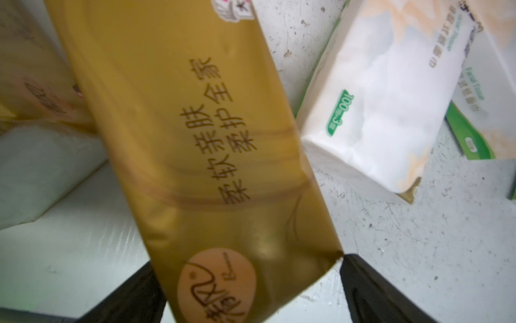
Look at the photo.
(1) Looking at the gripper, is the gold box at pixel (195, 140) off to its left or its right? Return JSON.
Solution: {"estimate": "left"}
